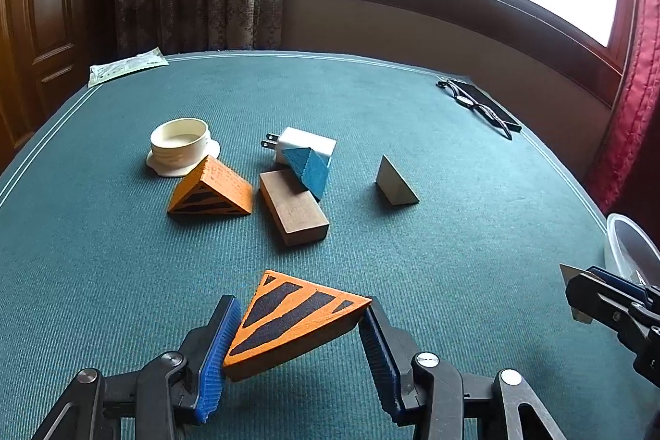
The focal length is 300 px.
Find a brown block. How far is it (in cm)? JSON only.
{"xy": [301, 221], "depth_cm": 17.8}
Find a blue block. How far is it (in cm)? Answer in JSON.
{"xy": [306, 162], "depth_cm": 19.4}
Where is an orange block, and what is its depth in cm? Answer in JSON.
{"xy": [213, 188], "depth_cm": 17.8}
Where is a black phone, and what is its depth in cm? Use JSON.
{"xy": [469, 88], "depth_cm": 45.7}
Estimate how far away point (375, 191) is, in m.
0.23
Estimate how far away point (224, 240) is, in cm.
18.1
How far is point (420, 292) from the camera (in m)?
0.17
